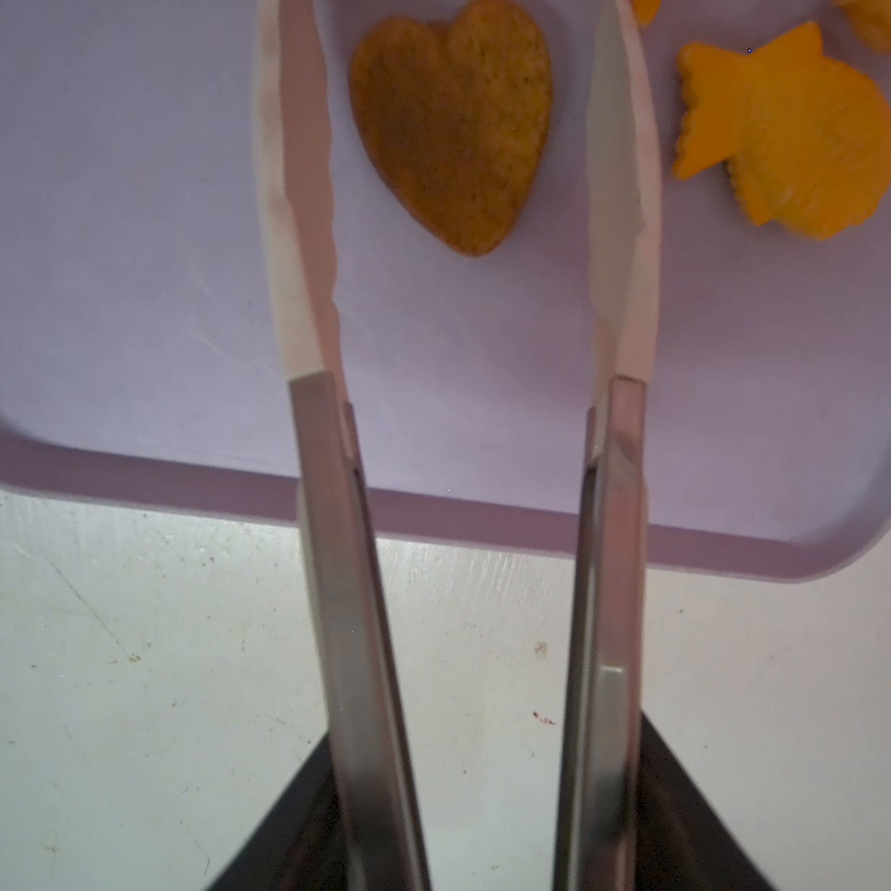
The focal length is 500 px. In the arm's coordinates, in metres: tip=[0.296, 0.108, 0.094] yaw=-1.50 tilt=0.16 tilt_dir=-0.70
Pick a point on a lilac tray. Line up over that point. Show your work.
Lilac tray: pixel (40, 134)
Going straight down, the gripper lands at: (475, 519)
Error right in the picture: about -0.107 m
Error up in the picture: about 0.105 m
Picture right, in the arm's axes = (cos(yaw), sin(yaw)) = (cos(-1.50), sin(-1.50)) = (0.071, -0.997)
Picture up, in the arm's axes = (-sin(yaw), cos(yaw)) = (0.997, 0.071)
Move = error right * picture right + error up * picture up = -0.107 * (0.071, -0.997) + 0.105 * (0.997, 0.071) = (0.097, 0.114) m
Goal = tip + move = (0.296, 0.108) + (0.097, 0.114) = (0.393, 0.222) m
Length of the move = sqrt(0.097^2 + 0.114^2) = 0.150 m
Lined up before the move (within 0.02 m)? 0.150 >= 0.02, so no
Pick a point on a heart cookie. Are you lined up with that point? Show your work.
Heart cookie: pixel (451, 87)
Going straight down, the gripper lands at: (475, 519)
Error right in the picture: about -0.005 m
Error up in the picture: about 0.116 m
Picture right, in the arm's axes = (cos(yaw), sin(yaw)) = (cos(-1.50), sin(-1.50)) = (0.071, -0.997)
Picture up, in the arm's axes = (-sin(yaw), cos(yaw)) = (0.997, 0.071)
Move = error right * picture right + error up * picture up = -0.005 * (0.071, -0.997) + 0.116 * (0.997, 0.071) = (0.115, 0.013) m
Goal = tip + move = (0.296, 0.108) + (0.115, 0.013) = (0.411, 0.121) m
Length of the move = sqrt(0.115^2 + 0.013^2) = 0.116 m
Lined up (within 0.02 m)? 0.116 >= 0.02, so no
